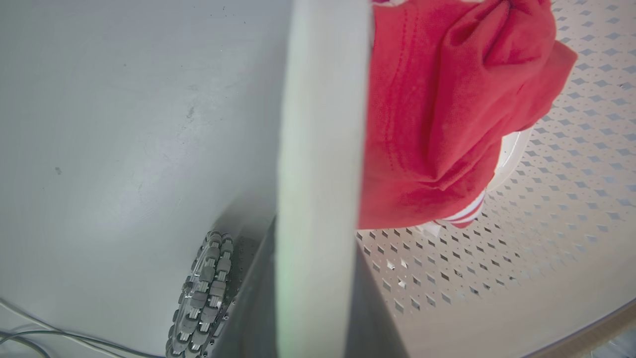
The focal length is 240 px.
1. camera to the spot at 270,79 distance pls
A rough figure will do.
39 centimeters.
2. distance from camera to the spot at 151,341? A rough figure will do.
I'd say 50 centimeters.
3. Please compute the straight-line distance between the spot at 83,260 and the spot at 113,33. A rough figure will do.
approx 38 centimeters
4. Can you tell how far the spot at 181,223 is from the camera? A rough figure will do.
Close to 44 centimeters.
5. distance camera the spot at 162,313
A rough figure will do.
Its depth is about 49 centimeters.
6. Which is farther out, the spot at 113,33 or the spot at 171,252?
The spot at 171,252, by depth.
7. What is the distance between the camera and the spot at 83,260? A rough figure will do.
The spot at 83,260 sits about 41 centimeters away.
